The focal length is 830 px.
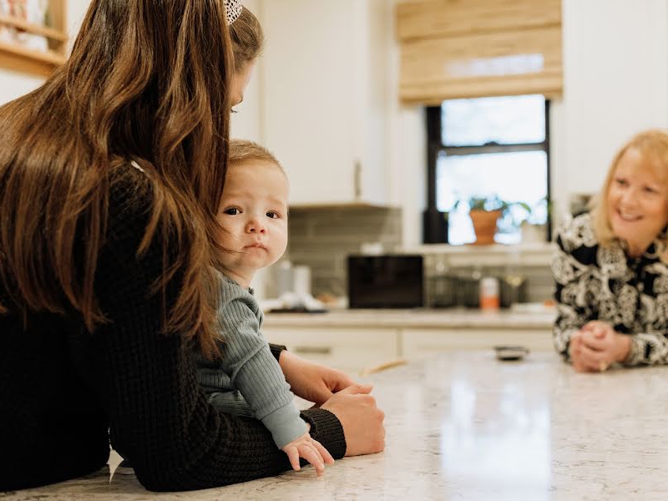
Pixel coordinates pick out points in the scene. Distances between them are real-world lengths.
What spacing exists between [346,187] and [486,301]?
2.95ft

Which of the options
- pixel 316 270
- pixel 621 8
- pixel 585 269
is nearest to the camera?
pixel 585 269

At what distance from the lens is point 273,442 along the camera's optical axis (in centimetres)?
101

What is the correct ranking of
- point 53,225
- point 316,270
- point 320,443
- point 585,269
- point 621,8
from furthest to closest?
point 316,270, point 621,8, point 585,269, point 320,443, point 53,225

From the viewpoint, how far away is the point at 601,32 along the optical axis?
3809 mm

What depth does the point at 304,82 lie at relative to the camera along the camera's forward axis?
421 cm

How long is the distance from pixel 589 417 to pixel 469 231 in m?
3.13

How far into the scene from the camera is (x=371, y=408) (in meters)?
1.13

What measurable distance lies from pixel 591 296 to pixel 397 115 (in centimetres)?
236

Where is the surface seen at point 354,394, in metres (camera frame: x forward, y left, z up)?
(1.18, -0.03, -0.21)

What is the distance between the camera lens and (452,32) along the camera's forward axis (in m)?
4.38

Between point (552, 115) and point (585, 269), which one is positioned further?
point (552, 115)

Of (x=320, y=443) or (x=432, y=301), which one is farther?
(x=432, y=301)

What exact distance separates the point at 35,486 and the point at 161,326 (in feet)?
0.95

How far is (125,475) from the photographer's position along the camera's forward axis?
104cm

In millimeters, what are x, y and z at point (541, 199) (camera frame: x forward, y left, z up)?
(4438, -1119, 277)

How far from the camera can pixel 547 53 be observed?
13.9ft

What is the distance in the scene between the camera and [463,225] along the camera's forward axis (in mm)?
4526

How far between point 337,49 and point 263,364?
11.0ft

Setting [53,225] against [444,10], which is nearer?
[53,225]

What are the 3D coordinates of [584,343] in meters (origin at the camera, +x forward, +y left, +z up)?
(2.07, -0.63, -0.23)

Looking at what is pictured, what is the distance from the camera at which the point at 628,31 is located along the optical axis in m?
3.79

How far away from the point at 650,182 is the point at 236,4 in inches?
63.7
